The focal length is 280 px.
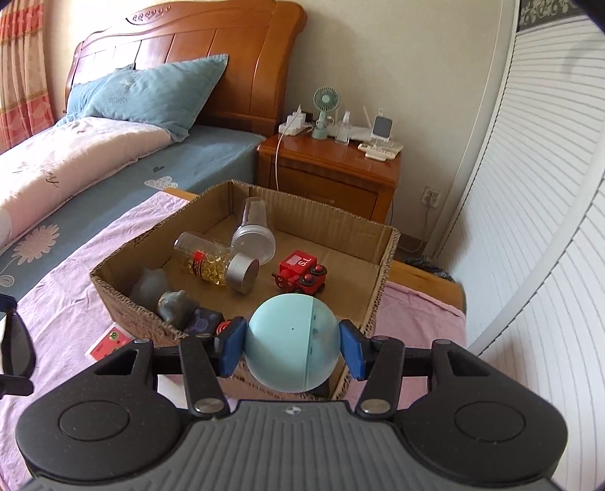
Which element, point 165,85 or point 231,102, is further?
point 231,102

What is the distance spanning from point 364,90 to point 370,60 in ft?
0.447

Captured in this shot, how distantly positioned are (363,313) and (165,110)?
0.975 metres

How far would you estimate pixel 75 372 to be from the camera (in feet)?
0.697

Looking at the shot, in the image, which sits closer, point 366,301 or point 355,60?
point 366,301

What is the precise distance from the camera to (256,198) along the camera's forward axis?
371mm

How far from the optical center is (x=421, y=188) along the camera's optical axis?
1.150 metres

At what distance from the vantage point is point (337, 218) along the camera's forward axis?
0.359m

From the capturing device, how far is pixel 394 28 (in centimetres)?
77.5

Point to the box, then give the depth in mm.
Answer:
(124,301), 204 mm

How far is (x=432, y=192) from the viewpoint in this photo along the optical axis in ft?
3.726

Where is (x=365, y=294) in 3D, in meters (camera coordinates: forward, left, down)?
(0.323, -0.085, 0.042)

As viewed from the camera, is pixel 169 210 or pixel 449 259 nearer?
pixel 169 210

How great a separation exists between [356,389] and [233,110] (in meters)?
1.112

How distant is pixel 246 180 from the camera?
3.115 feet

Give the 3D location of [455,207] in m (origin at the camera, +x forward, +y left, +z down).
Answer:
(1.103, -0.731, -0.232)

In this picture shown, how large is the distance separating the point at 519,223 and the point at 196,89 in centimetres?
114.7

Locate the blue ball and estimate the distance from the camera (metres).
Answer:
[289,342], 0.113 metres

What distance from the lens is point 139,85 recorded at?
865 mm
